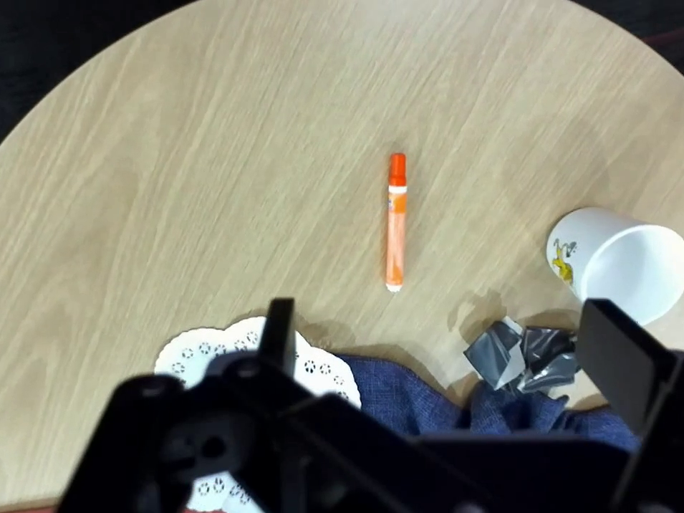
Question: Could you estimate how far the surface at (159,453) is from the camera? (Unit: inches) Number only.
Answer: 3.5

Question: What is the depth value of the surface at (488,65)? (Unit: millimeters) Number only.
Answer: 455

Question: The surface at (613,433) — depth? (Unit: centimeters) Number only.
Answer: 58.9

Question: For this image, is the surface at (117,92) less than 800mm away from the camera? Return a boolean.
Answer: true

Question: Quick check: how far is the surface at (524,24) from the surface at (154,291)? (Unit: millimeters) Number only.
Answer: 404

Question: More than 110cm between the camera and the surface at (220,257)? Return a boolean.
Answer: false

